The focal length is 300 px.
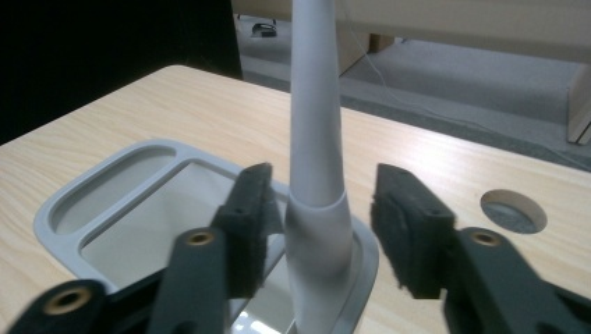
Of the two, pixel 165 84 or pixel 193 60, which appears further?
pixel 193 60

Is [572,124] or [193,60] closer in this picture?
[193,60]

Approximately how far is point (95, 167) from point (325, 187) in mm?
138

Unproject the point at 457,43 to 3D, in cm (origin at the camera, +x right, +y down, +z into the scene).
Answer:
(67.6, -51.1, 124.9)

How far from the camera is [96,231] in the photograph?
129 millimetres

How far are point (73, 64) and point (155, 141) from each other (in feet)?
2.640

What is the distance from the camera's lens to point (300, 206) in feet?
0.277

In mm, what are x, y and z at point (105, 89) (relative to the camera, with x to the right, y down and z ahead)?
(-538, -219, 854)

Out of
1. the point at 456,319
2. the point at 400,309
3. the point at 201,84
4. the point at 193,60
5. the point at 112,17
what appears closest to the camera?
the point at 456,319

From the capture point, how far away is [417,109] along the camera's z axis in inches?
58.56

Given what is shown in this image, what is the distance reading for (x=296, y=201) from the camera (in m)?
0.085

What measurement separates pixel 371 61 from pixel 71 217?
195.6cm

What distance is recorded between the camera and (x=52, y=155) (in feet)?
1.158

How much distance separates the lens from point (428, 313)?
0.663 ft

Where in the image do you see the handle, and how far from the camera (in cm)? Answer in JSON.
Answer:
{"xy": [315, 139], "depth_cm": 7.8}

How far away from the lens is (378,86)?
1.662m

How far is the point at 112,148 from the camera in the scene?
0.356 meters

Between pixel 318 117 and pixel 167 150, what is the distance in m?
0.121
